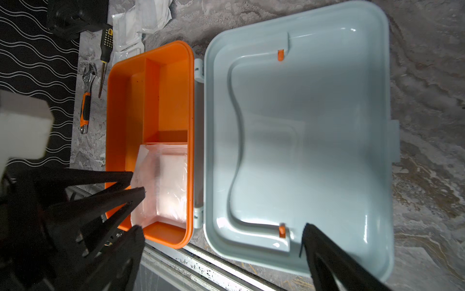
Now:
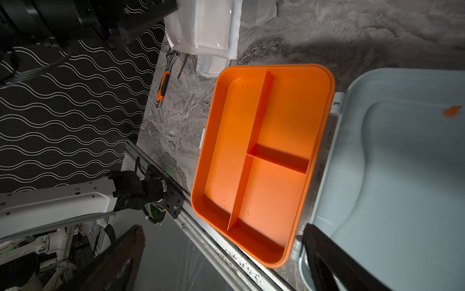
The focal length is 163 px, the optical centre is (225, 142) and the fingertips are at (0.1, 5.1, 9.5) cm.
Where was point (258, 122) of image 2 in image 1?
[152, 110]
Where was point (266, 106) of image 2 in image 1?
[158, 93]
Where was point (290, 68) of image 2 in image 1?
[161, 50]
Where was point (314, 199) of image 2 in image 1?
[203, 164]
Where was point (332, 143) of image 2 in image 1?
[204, 107]
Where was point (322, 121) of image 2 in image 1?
[190, 88]
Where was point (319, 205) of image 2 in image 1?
[209, 170]
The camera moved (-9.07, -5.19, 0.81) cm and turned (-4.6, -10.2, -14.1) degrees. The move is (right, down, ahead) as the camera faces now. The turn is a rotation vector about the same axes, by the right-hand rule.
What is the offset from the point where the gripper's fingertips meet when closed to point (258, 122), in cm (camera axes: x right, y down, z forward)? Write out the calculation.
Match in image 1: (152, 110)
Lens distortion: small
Without the rotation = (152, 110) rotated by (4.6, 10.2, 14.1) degrees = (194, 86)
Disparity in x = 194 - 258 = -64 px
Pixels from centre = 194 - 225 = -31 px
Depth = (focal length × move right - pixels from centre × move ahead) / disparity = (163 × (-9.07) - (-31) × 0.81) / (-64) = (-1478.41 - (-25.11)) / (-64) = -1453.3 / (-64) = 22.7 cm
Right of the camera = (x - centre x) × depth / focal length = (258 - 225) × 22.7 / 163 = 4.6 cm
Down from the camera = (y - centre y) × depth / focal length = (122 - 142) × 22.7 / 163 = -2.8 cm
From the fingertips = (right, down, depth) - fingertips = (4.6, -2.8, 22.7) - (0.1, 5.1, 9.5) = (4.5, -7.9, 13.2) cm
Would closing now pinch that exact spot? no
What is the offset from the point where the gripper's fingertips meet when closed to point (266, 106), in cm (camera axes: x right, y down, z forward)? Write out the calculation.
Match in image 1: (158, 93)
Lens distortion: small
Without the rotation = (158, 93) rotated by (4.6, 10.2, 14.1) degrees = (203, 70)
Disparity in x = 203 - 266 = -63 px
Pixels from centre = 203 - 225 = -22 px
Depth = (focal length × move right - pixels from centre × move ahead) / disparity = (163 × (-9.07) - (-22) × 0.81) / (-63) = (-1478.41 - (-17.82)) / (-63) = -1460.59 / (-63) = 23.2 cm
Right of the camera ≈ 5.8 cm
Down from the camera ≈ -4.8 cm
From the fingertips = (right, down, depth) - fingertips = (5.8, -4.8, 23.2) - (0.1, 5.1, 9.5) = (5.7, -9.9, 13.7) cm
Would closing now pinch that exact spot? no
